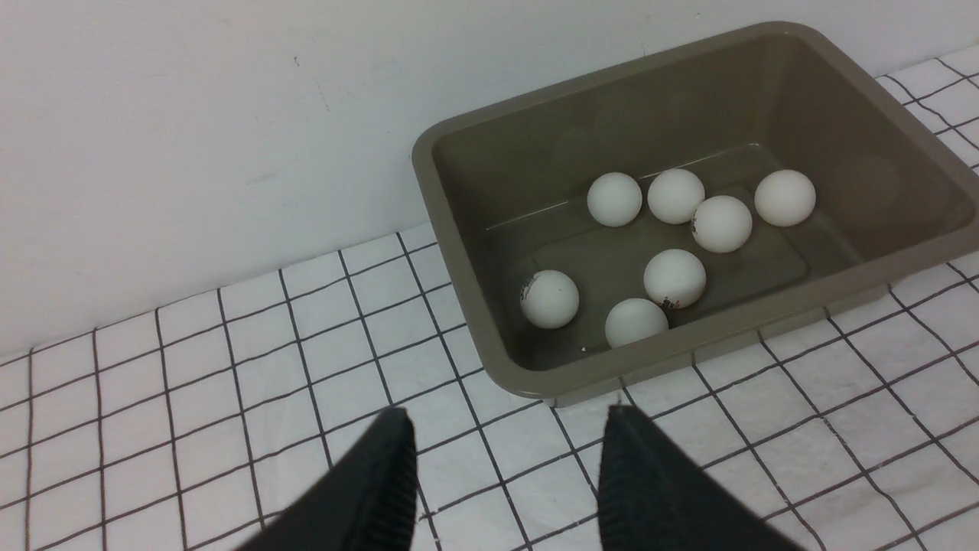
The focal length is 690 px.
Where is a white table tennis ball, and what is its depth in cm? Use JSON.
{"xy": [674, 196], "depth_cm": 49.0}
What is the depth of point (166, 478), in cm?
44.9
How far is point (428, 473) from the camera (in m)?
0.429
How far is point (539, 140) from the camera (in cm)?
49.9
